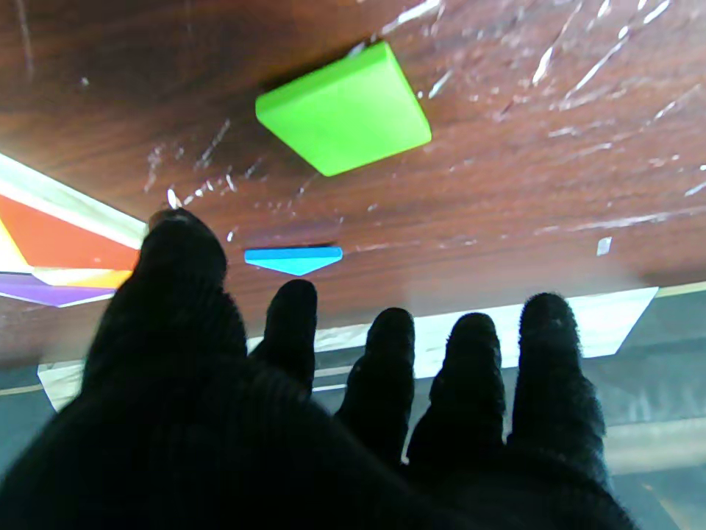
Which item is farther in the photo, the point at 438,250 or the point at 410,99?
the point at 438,250

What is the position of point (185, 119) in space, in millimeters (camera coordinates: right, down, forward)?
(-59, -51, 138)

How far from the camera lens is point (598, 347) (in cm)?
51.2

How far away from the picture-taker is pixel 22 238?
0.622ft

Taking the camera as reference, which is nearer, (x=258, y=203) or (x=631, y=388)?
(x=258, y=203)

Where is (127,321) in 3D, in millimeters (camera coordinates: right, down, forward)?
(-40, 10, 70)

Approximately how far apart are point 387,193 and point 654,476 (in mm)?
505

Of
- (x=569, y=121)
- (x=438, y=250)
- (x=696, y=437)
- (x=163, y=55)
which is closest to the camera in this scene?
(x=163, y=55)

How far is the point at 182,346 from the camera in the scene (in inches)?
2.66

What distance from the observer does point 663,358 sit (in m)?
0.496

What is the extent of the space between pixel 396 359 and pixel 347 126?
0.082m

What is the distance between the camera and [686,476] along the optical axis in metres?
0.459

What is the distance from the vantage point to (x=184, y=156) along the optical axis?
0.155 m

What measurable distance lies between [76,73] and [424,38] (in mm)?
105

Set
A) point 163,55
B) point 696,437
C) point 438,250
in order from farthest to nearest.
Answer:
point 696,437 → point 438,250 → point 163,55

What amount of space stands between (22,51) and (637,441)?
62.4cm

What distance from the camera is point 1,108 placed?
0.126 m

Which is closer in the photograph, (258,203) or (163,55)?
(163,55)

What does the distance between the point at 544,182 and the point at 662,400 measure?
1.447 ft

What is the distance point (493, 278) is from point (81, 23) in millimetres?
294

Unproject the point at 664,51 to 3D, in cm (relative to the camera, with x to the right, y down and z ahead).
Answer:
(10.2, -7.0, 13.2)

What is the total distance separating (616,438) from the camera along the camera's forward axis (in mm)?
484

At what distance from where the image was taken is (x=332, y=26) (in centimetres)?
11.3
